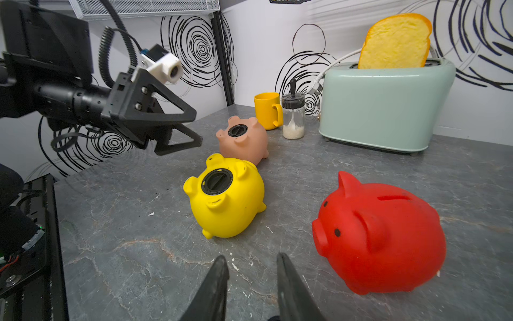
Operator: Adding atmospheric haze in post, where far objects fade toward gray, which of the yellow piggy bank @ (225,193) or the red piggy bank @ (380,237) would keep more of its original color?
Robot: the red piggy bank
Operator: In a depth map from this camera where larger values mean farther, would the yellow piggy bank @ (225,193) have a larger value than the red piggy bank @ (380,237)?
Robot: yes
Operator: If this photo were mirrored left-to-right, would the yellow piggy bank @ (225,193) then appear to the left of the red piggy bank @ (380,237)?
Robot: no
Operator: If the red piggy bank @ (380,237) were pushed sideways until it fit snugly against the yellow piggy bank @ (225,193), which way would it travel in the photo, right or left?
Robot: left
